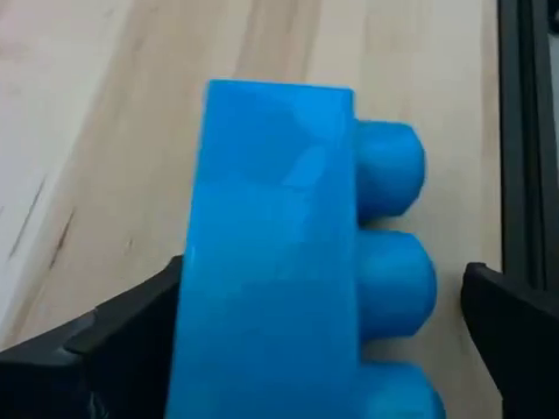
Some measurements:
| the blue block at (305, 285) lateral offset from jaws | Left: 0.8 cm. |
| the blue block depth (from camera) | 7.8 cm. |
